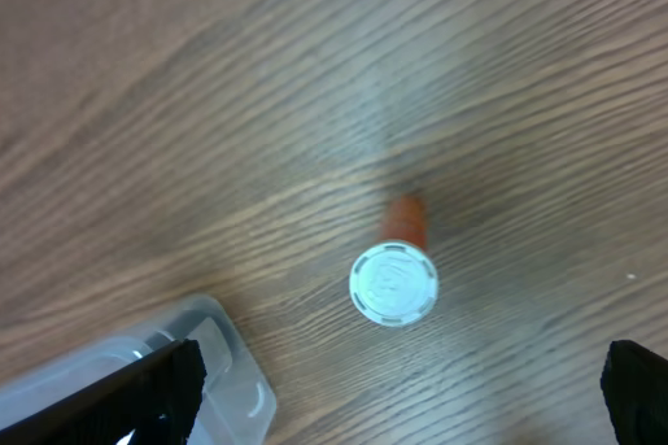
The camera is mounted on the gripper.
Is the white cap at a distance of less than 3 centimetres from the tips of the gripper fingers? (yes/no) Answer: No.
